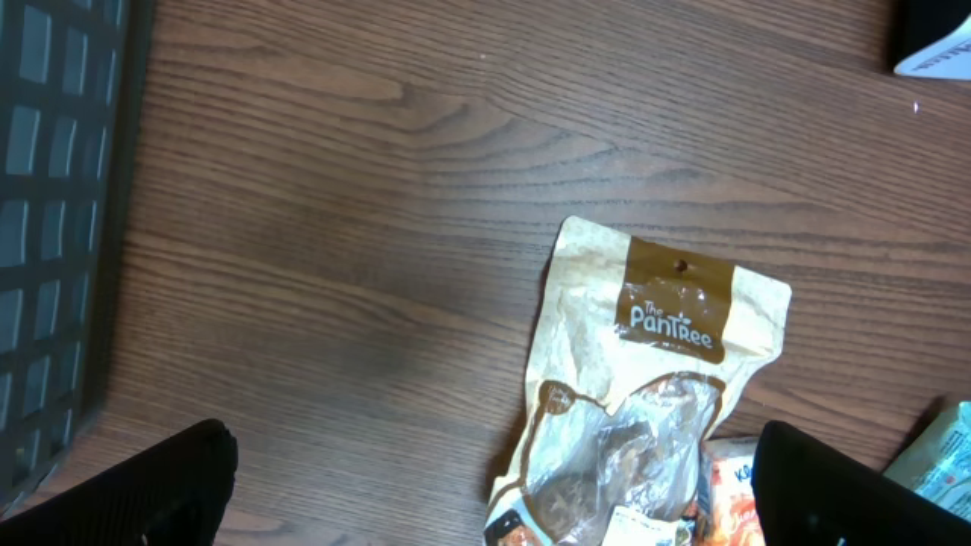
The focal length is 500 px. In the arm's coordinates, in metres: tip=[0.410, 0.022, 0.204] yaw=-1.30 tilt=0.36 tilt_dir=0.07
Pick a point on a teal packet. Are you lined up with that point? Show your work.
Teal packet: at (929, 469)
Where the gripper would land: (462, 294)
Gap right in the picture ≈ 0.298 m
Gap up in the picture ≈ -0.110 m
Picture right, in the arm's axes = (cos(yaw), sin(yaw)) = (cos(-1.30), sin(-1.30)) = (0.267, -0.964)
Picture up, in the arm's axes = (-sin(yaw), cos(yaw)) = (0.964, 0.267)
Move = gap right · picture right + gap up · picture up = 0.298 · (0.267, -0.964) + (-0.110) · (0.964, 0.267) = (-0.026, -0.317) m
New position = tip + move = (0.410, 0.022) + (-0.026, -0.317) = (0.384, -0.295) m
Distance to move = √((-0.026)² + (-0.317)²) = 0.318 m
Lined up (within 0.02 m)? 0.318 ≥ 0.02, so no
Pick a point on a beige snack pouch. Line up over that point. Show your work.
Beige snack pouch: at (662, 323)
Where the gripper would land: (462, 294)
Gap right in the picture ≈ 0.117 m
Gap up in the picture ≈ -0.014 m
Picture right, in the arm's axes = (cos(yaw), sin(yaw)) = (cos(-1.30), sin(-1.30)) = (0.267, -0.964)
Picture up, in the arm's axes = (-sin(yaw), cos(yaw)) = (0.964, 0.267)
Move = gap right · picture right + gap up · picture up = 0.117 · (0.267, -0.964) + (-0.014) · (0.964, 0.267) = (0.018, -0.117) m
New position = tip + move = (0.410, 0.022) + (0.018, -0.117) = (0.428, -0.095) m
Distance to move = √(0.018² + (-0.117)²) = 0.118 m
Already lined up (within 0.02 m)? 0.118 ≥ 0.02, so no
